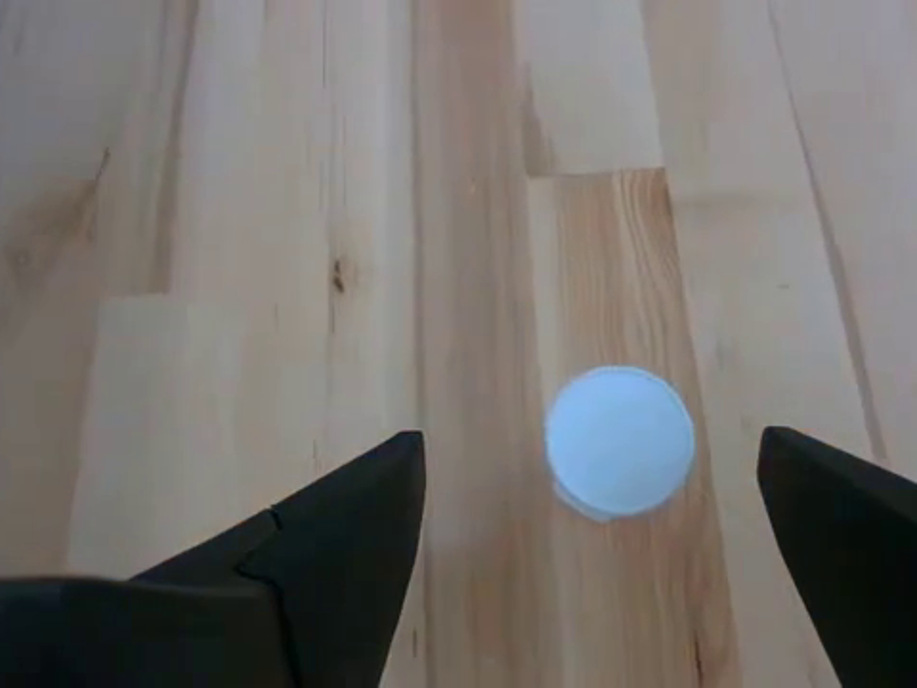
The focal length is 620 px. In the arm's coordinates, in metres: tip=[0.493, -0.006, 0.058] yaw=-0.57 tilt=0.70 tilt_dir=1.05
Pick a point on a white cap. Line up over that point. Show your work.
White cap: pixel (619, 429)
Where the gripper would land: (592, 458)
Offset right in the picture ≈ 0.005 m
Offset up in the picture ≈ 0.004 m
Picture right, in the arm's axes = (cos(yaw), sin(yaw)) = (cos(-0.57), sin(-0.57)) = (0.842, -0.540)
Picture up, in the arm's axes = (-sin(yaw), cos(yaw)) = (0.540, 0.842)
Move = offset right * picture right + offset up * picture up = 0.005 * (0.842, -0.540) + 0.004 * (0.540, 0.842) = (0.006, 0.001) m
Target = tip + move = (0.493, -0.006) + (0.006, 0.001) = (0.499, -0.005) m
Length of the move = sqrt(0.006^2 + 0.001^2) = 0.006 m
Lined up before moving (within 0.02 m)? 0.006 < 0.02, so yes
